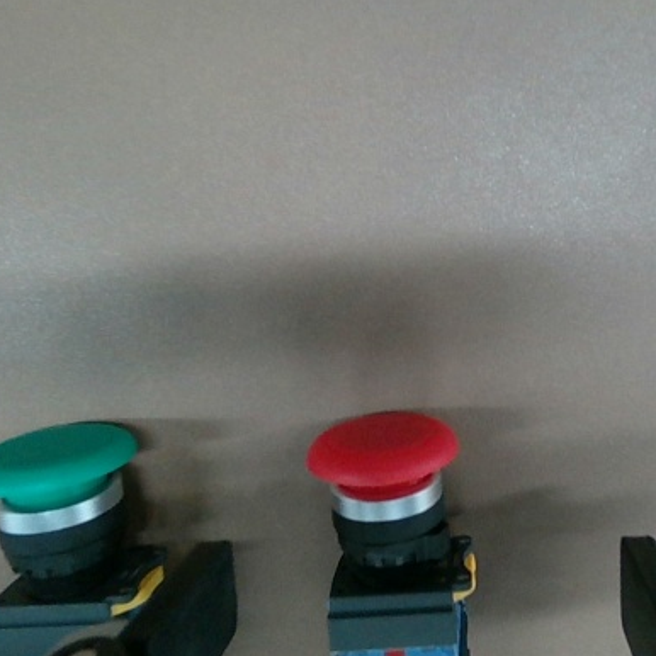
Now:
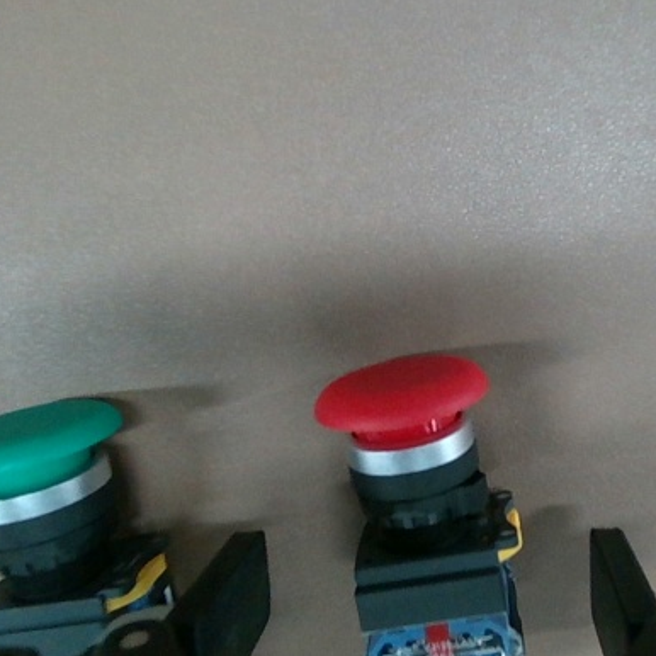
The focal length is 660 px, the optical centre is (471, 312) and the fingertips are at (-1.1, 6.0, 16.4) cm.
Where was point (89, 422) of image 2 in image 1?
[108, 449]
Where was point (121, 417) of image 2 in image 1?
[136, 443]
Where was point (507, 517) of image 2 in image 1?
[464, 562]
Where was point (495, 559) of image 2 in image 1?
[450, 600]
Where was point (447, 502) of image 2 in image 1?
[413, 547]
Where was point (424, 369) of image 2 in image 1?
[405, 430]
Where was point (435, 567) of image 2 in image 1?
[398, 602]
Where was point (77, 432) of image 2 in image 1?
[97, 460]
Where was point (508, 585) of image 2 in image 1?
[461, 619]
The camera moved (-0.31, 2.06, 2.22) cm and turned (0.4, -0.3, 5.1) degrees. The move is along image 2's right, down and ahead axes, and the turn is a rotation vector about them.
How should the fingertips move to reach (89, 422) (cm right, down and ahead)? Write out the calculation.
Same point in image 1: (108, 449)
Lens distortion: small
Corrected for the turn = (108, 449) rotated by (-0.4, 0.3, -5.1) degrees = (126, 485)
Disparity in y = 485 - 422 = 63 px
Pixels from centre = 485 - 312 = 173 px
Depth = (focal length * move down - pixels from centre * move ahead) / disparity = (660 * 2.06 - 173 * 2.22) / 63 = (1359.6 - 384.06) / 63 = 975.54 / 63 = 15.5 cm
Right of the camera = (x - centre x) * depth / focal length = (89 - 471) * 15.5 / 660 = -9.0 cm
Down from the camera = (y - centre y) * depth / focal length = (422 - 312) * 15.5 / 660 = 2.6 cm
Offset = (right, down, depth) - fingertips = (-9.0, 2.6, 15.5) - (-1.1, 6.0, 16.4) = (-7.9, -3.4, -0.9) cm
Between the fingers? no
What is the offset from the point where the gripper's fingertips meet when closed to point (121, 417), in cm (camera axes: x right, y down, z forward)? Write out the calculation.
Same point in image 1: (136, 443)
Lens distortion: small
Corrected for the turn = (136, 443) rotated by (-0.4, 0.3, -5.1) degrees = (153, 477)
Disparity in y = 477 - 417 = 60 px
Pixels from centre = 477 - 312 = 165 px
Depth = (focal length * move down - pixels from centre * move ahead) / disparity = (660 * 2.06 - 165 * 2.22) / 60 = (1359.6 - 366.3) / 60 = 993.3 / 60 = 16.6 cm
Right of the camera = (x - centre x) * depth / focal length = (121 - 471) * 16.6 / 660 = -8.8 cm
Down from the camera = (y - centre y) * depth / focal length = (417 - 312) * 16.6 / 660 = 2.6 cm
Offset = (right, down, depth) - fingertips = (-8.8, 2.6, 16.6) - (-1.1, 6.0, 16.4) = (-7.7, -3.4, 0.2) cm
Between the fingers? no
